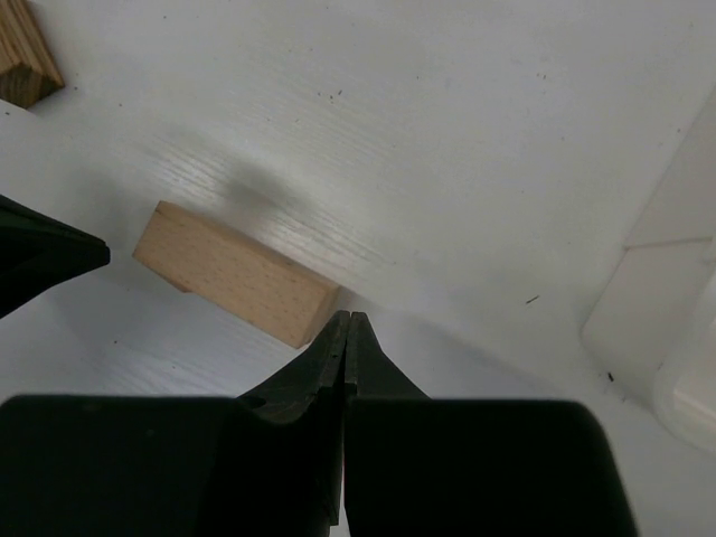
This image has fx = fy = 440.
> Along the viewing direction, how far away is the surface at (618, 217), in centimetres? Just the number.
22.2
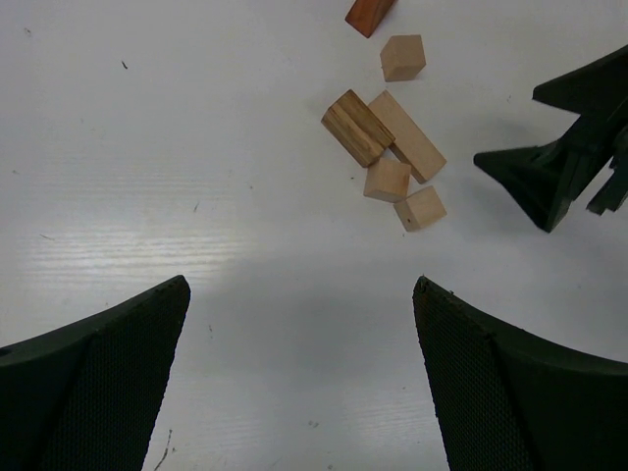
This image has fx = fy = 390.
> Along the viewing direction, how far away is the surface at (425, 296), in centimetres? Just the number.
13.4
